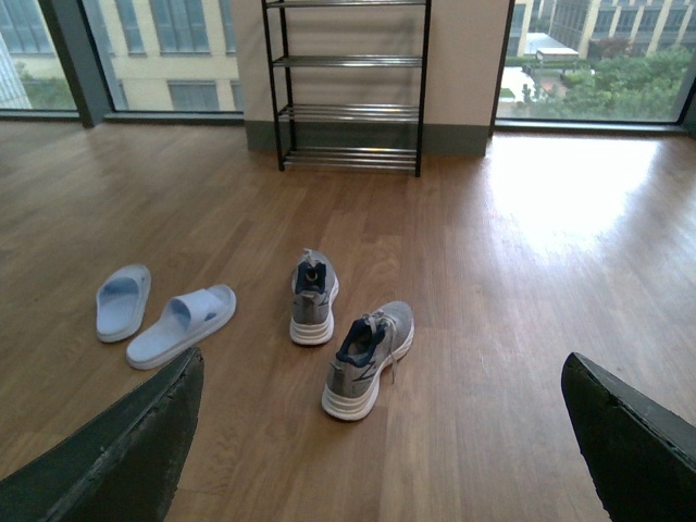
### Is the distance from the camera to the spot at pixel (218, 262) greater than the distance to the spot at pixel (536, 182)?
no

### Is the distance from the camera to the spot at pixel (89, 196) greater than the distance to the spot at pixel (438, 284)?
yes

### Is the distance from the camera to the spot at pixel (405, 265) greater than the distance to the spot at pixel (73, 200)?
no

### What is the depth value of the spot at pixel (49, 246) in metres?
1.132 m

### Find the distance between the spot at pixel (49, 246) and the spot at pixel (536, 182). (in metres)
1.468 m

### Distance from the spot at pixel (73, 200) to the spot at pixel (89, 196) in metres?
0.050 m

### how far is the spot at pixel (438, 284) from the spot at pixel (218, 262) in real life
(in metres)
0.527 m

